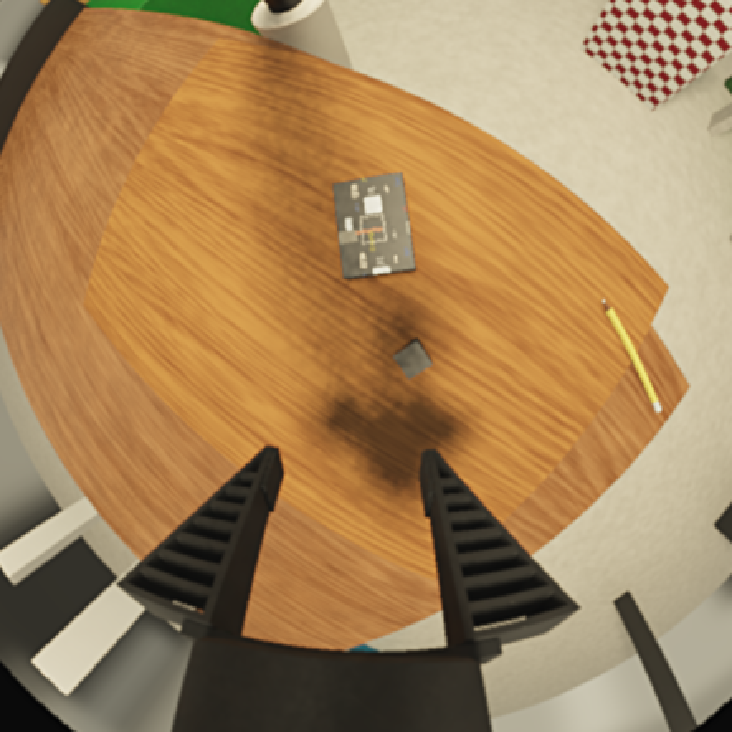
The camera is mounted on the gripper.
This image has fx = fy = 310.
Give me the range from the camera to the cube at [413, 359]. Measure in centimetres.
~23.2 cm
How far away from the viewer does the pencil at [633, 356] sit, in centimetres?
~21.1 cm
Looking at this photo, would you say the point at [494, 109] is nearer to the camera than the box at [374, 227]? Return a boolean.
false
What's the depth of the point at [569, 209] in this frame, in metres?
~0.201 m
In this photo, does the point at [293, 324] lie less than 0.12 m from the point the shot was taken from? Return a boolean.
false
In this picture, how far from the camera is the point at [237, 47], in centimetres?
~20.6 cm
